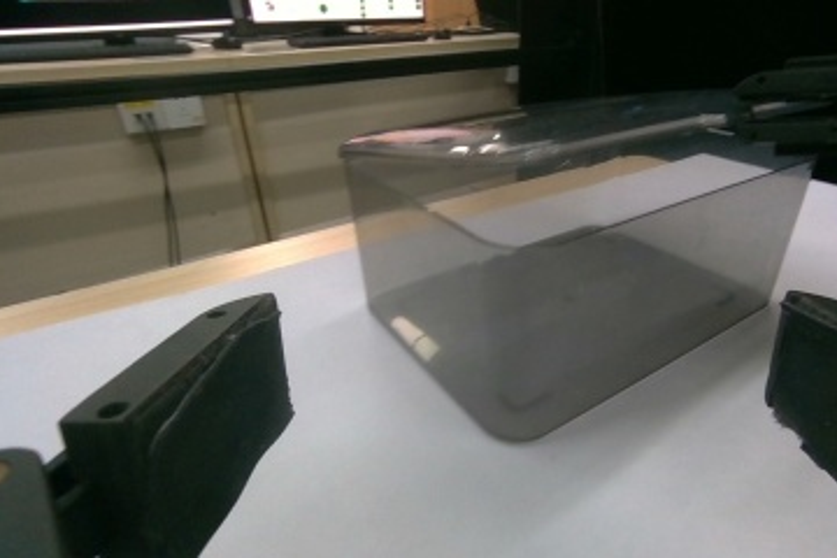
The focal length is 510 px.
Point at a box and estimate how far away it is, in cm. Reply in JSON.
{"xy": [649, 242], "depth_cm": 21.5}
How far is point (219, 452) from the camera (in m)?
0.069
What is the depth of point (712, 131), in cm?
22.1
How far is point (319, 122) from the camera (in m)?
1.449
